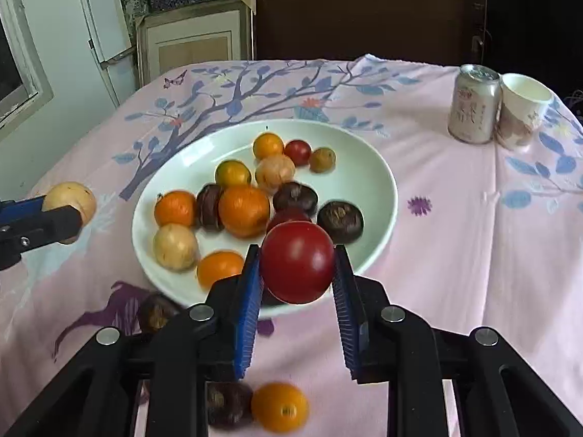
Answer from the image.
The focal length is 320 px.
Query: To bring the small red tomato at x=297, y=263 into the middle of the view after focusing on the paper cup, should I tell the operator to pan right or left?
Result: left
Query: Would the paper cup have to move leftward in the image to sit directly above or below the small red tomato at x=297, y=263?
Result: yes
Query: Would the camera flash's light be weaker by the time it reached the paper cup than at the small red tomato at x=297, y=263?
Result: yes
